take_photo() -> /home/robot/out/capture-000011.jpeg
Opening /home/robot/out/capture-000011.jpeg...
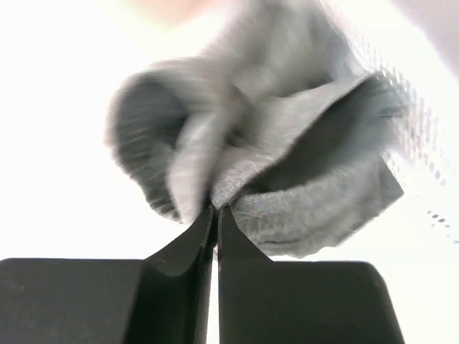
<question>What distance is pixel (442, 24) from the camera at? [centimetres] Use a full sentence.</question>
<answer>Measured from the camera, pixel (442, 24) is 22.1 centimetres away.</answer>
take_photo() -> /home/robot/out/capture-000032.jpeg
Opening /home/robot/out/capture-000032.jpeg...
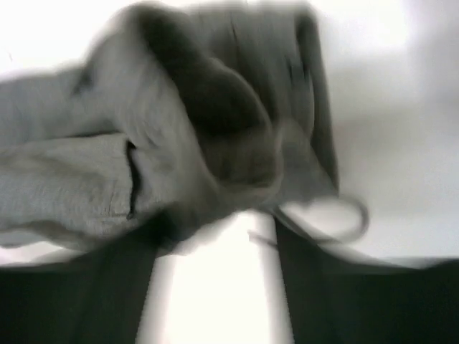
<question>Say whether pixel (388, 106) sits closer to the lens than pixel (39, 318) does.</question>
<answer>No</answer>
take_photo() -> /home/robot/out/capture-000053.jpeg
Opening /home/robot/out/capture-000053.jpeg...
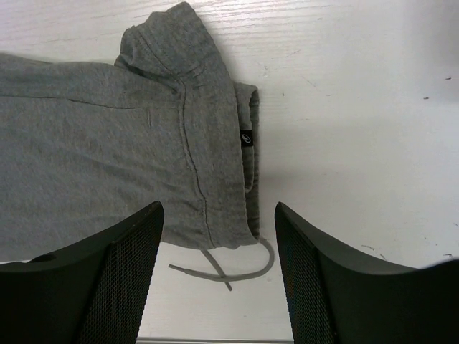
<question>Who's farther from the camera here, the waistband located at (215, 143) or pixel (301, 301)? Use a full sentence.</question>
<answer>Between the waistband located at (215, 143) and pixel (301, 301), the more distant from the lens is the waistband located at (215, 143).</answer>
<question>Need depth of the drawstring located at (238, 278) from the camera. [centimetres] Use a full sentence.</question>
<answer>The z-distance from the camera to the drawstring located at (238, 278) is 34.0 centimetres.</answer>
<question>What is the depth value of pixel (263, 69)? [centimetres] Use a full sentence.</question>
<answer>The camera's distance to pixel (263, 69) comes out to 25.4 centimetres.</answer>
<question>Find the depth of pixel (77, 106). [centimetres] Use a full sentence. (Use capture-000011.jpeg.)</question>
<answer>The distance from the camera to pixel (77, 106) is 38.9 centimetres.</answer>
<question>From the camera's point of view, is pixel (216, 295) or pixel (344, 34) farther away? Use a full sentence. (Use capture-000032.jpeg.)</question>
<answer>Depth comparison of pixel (344, 34) and pixel (216, 295): the farther is pixel (216, 295).</answer>
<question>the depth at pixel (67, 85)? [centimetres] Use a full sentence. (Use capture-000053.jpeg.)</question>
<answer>In camera coordinates, pixel (67, 85) has a depth of 27.5 centimetres.</answer>
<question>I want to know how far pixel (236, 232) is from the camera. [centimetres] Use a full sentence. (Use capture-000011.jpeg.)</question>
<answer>The distance from the camera to pixel (236, 232) is 10.1 centimetres.</answer>
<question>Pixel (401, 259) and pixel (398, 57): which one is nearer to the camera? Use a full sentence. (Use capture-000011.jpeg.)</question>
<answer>Between pixel (401, 259) and pixel (398, 57), the one that comes first in depth is pixel (398, 57).</answer>
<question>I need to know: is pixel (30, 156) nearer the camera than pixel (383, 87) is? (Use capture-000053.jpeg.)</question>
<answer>No</answer>
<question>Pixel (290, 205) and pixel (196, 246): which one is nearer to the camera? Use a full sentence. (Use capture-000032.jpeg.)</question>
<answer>Checking pixel (290, 205) against pixel (196, 246), the one with less depth is pixel (290, 205).</answer>
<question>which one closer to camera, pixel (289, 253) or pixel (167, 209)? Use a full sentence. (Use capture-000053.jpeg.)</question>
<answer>Looking at pixel (289, 253) and pixel (167, 209), what sits nearer the lens is pixel (289, 253).</answer>
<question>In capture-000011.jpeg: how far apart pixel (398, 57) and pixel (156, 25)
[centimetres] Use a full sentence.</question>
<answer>As the crow flies, pixel (398, 57) to pixel (156, 25) is 26.8 centimetres.</answer>
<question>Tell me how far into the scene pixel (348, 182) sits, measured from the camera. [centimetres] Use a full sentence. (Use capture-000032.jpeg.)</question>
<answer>Pixel (348, 182) has a depth from the camera of 24.6 centimetres.</answer>
